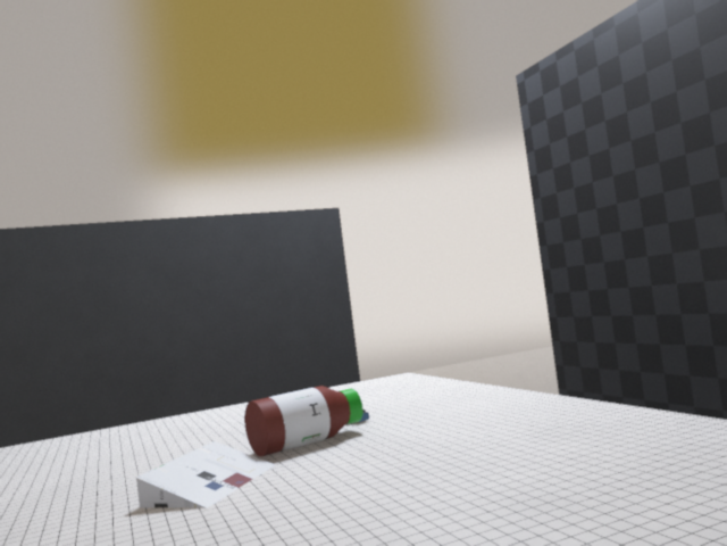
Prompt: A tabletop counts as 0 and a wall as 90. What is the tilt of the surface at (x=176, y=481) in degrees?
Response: 21

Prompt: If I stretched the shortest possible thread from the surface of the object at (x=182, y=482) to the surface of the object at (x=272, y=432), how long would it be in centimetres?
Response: 1.4

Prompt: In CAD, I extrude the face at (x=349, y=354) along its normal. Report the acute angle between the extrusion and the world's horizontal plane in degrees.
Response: 0

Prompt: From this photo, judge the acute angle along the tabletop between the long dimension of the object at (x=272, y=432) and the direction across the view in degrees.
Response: 34

